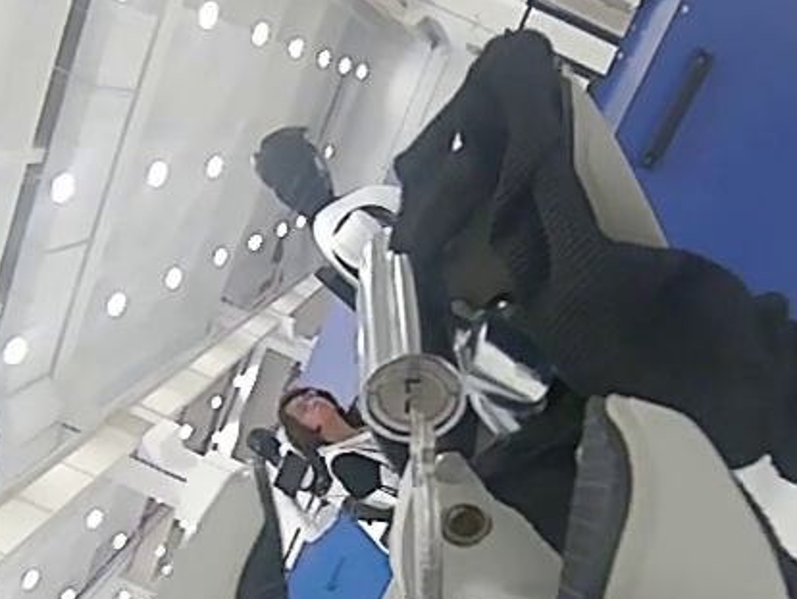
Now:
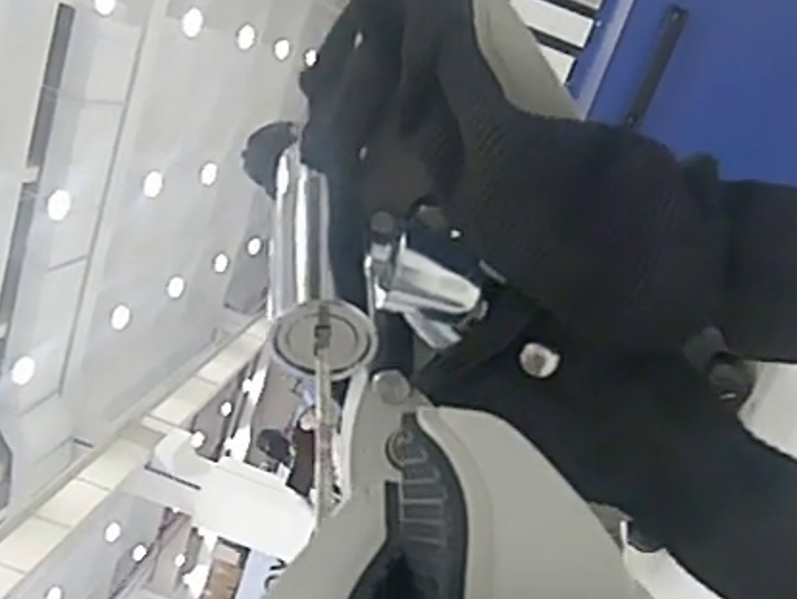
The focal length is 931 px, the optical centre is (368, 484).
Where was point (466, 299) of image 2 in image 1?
[532, 393]
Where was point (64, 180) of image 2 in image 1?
[69, 163]
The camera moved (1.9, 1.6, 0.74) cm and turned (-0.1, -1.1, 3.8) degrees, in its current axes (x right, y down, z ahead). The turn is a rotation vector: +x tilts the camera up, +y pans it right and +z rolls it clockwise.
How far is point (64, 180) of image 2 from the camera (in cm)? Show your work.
Same point in image 1: (69, 163)
Lens distortion: too large to triangulate
Estimated depth ≈ 539.5 cm
